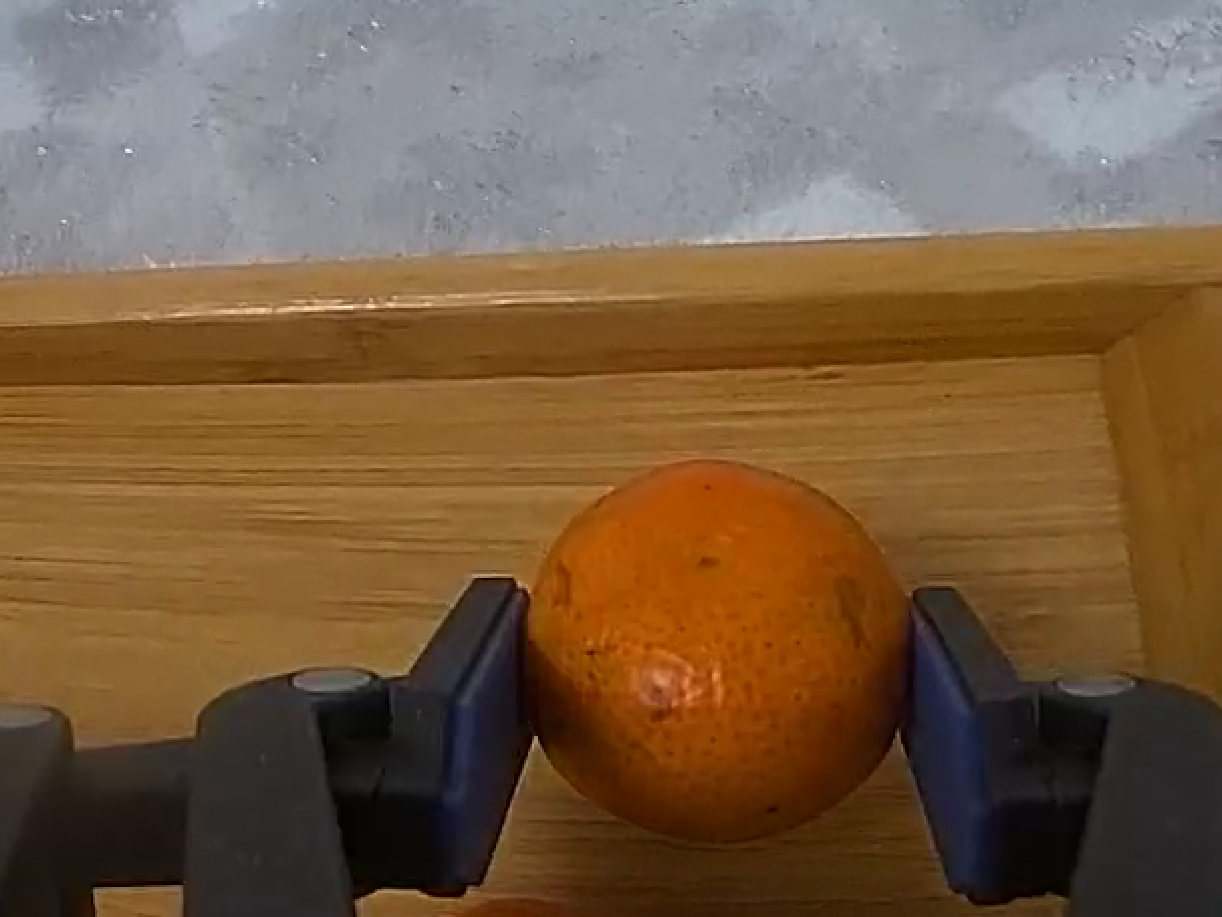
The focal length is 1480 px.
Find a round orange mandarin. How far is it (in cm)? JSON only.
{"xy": [717, 650], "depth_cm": 12.2}
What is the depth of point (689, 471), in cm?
14.0
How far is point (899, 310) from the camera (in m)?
0.22
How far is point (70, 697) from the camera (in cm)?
19.6
